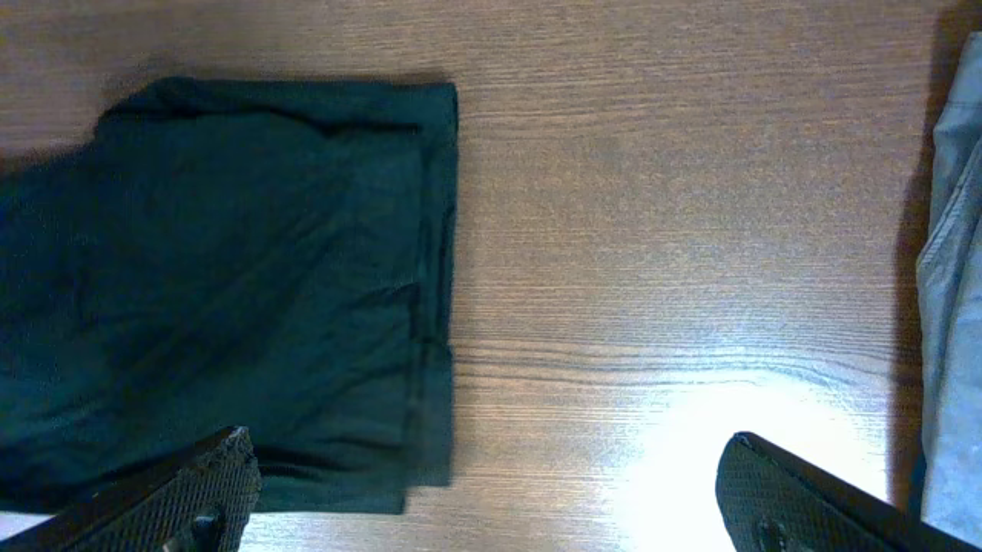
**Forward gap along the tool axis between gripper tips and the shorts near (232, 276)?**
10.2 inches

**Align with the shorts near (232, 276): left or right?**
left

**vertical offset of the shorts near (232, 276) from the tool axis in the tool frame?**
down by 3.3 inches

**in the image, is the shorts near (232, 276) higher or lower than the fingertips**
higher

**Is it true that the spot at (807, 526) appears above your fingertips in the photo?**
no

